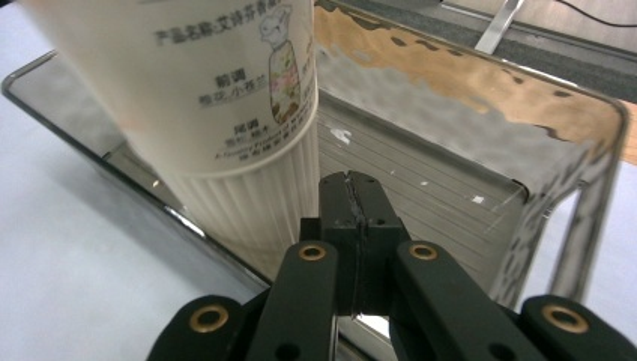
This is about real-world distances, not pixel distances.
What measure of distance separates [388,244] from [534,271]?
15.0 centimetres

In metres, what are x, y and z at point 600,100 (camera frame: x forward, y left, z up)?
(0.149, -0.130, 0.037)

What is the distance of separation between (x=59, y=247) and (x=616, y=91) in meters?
1.537

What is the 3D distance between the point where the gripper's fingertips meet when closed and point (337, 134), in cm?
12.9

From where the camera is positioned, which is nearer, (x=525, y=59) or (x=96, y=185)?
(x=96, y=185)

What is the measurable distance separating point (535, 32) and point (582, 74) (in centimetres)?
25.9

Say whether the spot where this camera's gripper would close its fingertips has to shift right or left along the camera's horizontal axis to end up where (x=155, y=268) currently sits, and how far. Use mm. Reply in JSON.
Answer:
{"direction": "left", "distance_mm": 103}

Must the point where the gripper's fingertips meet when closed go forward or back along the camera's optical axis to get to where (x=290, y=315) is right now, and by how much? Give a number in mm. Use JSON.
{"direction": "back", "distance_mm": 58}

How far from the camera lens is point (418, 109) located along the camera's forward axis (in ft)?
0.705

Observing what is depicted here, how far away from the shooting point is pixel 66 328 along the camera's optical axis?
17.3 cm

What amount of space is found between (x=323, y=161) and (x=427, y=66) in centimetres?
8.7

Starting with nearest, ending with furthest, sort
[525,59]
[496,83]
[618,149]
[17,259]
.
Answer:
[618,149], [496,83], [17,259], [525,59]

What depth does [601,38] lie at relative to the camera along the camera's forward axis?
4.126 feet

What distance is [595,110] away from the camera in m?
0.152

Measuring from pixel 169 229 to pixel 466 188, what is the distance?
0.619 feet

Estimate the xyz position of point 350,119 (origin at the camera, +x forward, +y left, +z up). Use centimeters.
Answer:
(24.2, -2.4, 4.5)

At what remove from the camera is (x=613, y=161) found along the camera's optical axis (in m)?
0.129

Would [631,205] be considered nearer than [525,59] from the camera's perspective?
Yes

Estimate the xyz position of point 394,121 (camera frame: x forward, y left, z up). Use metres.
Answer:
(0.237, -0.055, 0.043)

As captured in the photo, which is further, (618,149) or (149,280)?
(149,280)

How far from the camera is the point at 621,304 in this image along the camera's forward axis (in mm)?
171

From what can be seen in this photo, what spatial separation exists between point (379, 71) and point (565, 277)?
0.493 ft

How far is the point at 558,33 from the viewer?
1.279m

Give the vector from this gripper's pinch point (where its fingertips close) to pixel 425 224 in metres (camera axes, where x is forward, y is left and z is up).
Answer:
(0.085, -0.056, -0.020)

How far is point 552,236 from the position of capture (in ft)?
0.628

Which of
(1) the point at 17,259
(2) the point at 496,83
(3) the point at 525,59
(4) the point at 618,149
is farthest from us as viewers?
(3) the point at 525,59

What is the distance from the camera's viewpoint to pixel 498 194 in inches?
8.08
